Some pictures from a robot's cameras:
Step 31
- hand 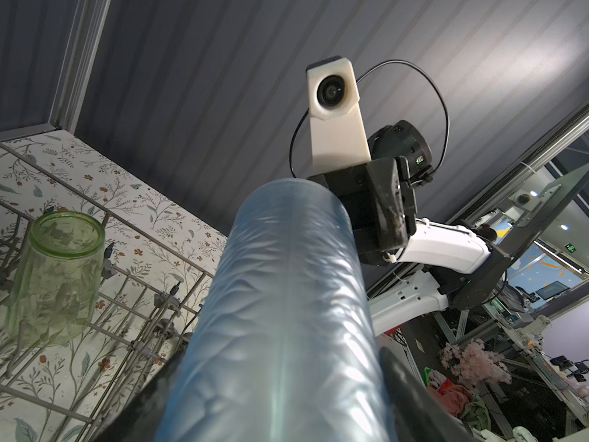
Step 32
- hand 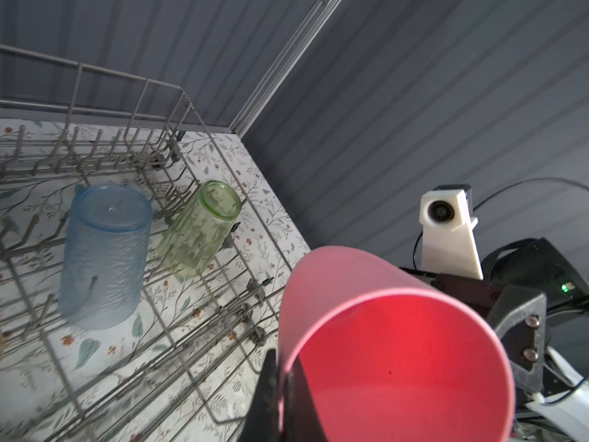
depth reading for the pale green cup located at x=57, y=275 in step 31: 24.2 cm
